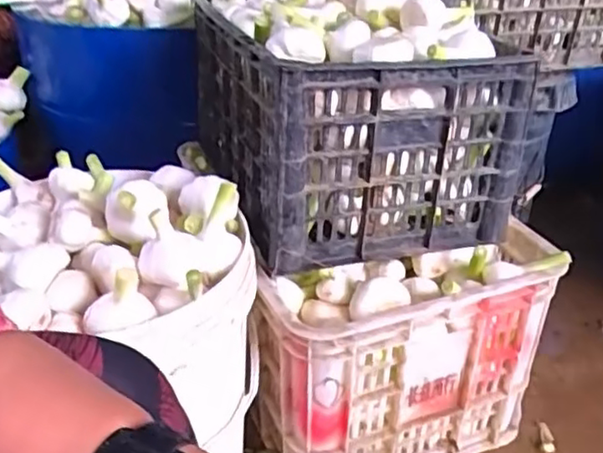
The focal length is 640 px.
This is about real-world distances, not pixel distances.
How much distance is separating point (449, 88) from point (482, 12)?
377 millimetres

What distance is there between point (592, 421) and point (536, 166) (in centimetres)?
48.6

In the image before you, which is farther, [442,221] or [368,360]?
[442,221]

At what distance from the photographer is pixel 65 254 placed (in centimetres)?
59.6

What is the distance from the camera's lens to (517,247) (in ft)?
2.74

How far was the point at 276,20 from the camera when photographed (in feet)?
2.38

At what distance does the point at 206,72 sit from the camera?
953 mm

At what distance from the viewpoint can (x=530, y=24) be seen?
1.02 m

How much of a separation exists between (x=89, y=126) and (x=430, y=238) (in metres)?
0.67

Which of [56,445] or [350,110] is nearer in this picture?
[56,445]

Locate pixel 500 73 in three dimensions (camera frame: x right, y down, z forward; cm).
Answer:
(20.9, -16.0, 67.3)

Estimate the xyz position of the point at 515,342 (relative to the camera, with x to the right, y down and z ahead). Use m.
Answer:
(0.263, 0.143, 0.781)

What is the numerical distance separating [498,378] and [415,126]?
13.72 inches

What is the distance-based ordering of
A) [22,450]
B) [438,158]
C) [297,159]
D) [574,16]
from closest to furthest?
[22,450] → [297,159] → [438,158] → [574,16]

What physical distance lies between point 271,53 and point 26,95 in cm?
63.4

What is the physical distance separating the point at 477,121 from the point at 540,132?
495mm

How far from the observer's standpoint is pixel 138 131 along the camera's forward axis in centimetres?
108.7

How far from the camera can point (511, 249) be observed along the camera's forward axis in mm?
843

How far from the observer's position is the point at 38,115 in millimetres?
1129

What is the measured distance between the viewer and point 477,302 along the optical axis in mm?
704

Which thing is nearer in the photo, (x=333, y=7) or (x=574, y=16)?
(x=333, y=7)

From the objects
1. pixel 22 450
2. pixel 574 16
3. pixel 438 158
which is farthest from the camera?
pixel 574 16

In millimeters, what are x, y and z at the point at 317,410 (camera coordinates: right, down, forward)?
(18, 204, 708)
